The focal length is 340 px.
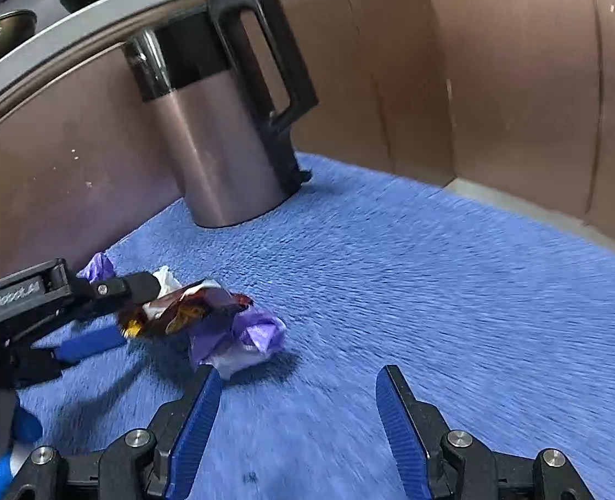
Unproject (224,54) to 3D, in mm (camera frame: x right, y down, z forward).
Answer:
(-77, -190, 279)

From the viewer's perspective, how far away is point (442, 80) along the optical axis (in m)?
0.795

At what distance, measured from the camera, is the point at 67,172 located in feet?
1.250

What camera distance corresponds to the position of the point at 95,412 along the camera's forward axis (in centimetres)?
20.4

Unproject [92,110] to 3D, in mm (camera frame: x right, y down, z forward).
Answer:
(-296, -204, 375)

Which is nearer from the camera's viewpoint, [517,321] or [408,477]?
[408,477]

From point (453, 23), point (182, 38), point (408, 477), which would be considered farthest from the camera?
point (453, 23)

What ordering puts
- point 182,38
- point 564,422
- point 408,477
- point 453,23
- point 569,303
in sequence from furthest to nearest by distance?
point 453,23, point 182,38, point 569,303, point 564,422, point 408,477

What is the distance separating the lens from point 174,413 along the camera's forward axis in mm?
83

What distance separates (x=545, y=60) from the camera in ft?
1.784

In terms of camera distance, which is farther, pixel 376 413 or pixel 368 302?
pixel 368 302

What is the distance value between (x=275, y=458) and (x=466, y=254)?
0.192 metres

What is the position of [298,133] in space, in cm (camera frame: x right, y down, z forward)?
(-1.6, -22.0, 61.1)

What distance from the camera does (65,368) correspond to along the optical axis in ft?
0.612

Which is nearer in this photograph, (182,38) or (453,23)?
(182,38)

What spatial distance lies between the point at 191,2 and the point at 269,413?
1.795ft

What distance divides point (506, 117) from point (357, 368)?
847 millimetres

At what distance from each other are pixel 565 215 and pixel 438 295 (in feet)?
2.676

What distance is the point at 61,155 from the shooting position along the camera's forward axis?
1.203 feet

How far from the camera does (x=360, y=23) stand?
59.1 cm

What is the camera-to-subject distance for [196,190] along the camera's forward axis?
0.357 meters

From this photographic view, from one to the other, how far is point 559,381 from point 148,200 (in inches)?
21.00

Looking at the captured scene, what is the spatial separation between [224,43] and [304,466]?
343mm
